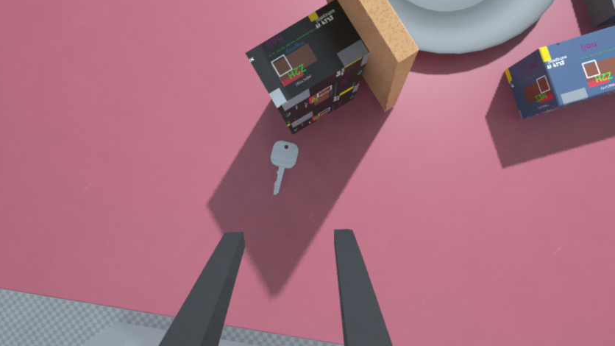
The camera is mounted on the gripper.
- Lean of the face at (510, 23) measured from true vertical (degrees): 79°
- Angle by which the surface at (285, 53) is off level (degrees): 0°
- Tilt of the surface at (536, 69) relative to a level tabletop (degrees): 90°
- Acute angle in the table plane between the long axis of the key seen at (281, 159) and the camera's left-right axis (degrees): 76°
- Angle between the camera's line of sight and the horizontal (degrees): 86°
